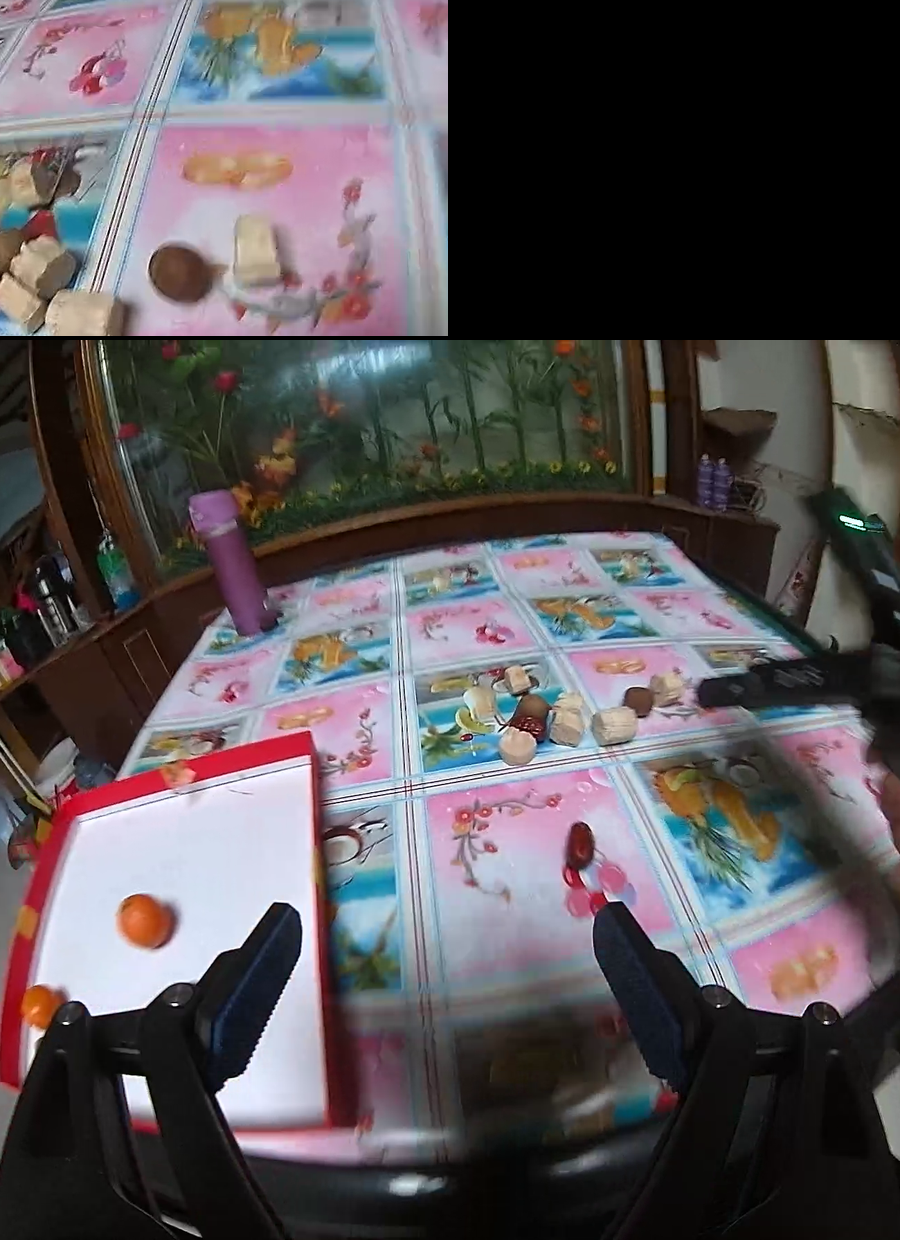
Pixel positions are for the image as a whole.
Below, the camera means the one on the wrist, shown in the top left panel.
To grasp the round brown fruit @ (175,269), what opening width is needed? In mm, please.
27
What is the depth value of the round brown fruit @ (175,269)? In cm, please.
19.7
